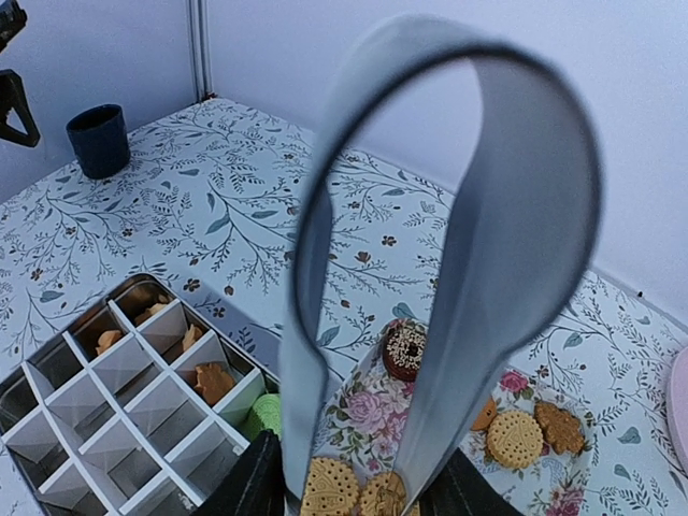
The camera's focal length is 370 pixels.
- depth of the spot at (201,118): 0.596 m.
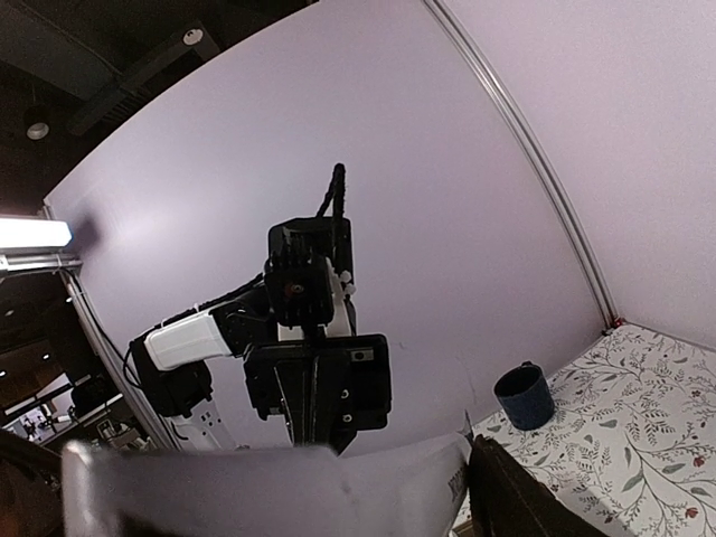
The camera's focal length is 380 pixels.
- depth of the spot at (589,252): 0.708 m.
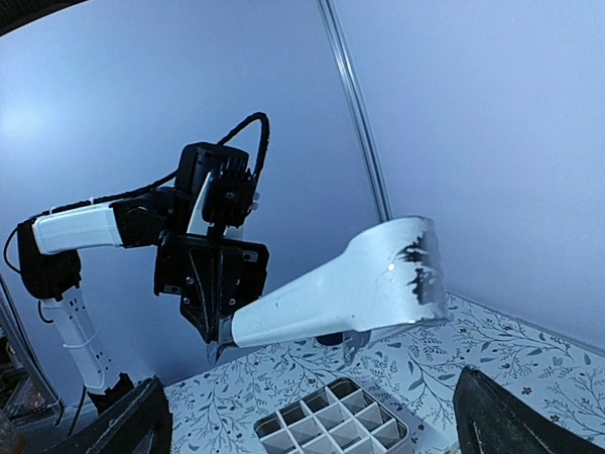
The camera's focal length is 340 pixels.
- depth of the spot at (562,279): 0.480 m.
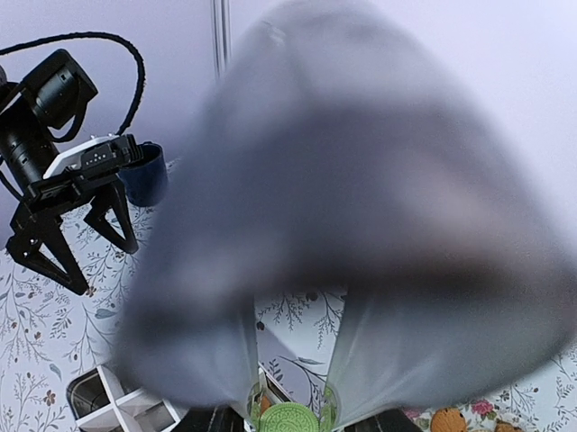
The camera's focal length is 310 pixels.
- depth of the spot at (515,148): 0.331 m.
